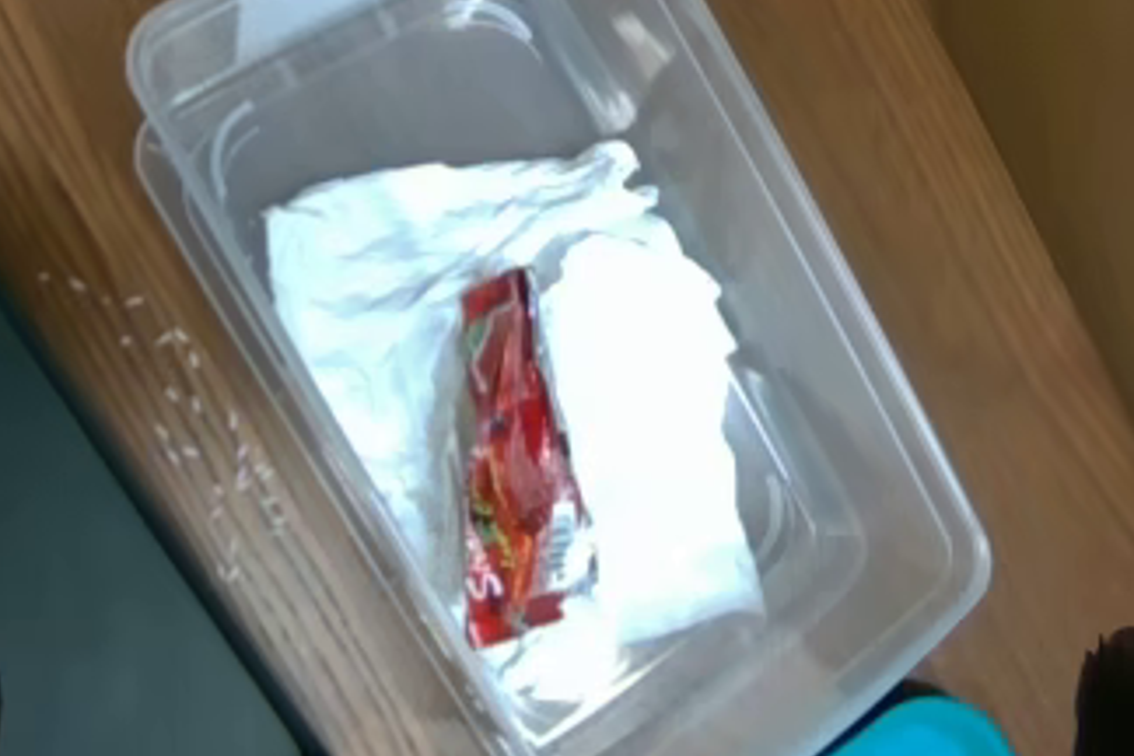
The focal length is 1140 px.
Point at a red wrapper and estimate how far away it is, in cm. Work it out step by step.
Pixel: (526, 526)
Endpoints: (525, 274), (530, 628)
Size in the image = √((530 − 525)² + (628 − 274)²) = 354 px
True size ≈ 13.0 cm
Distance from the camera = focal length × true size ÷ size in the image = 1140 × 13.0 ÷ 354 = 41.9 cm
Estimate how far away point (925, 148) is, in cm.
55.3
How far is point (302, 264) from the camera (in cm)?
43.1
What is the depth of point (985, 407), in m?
0.550
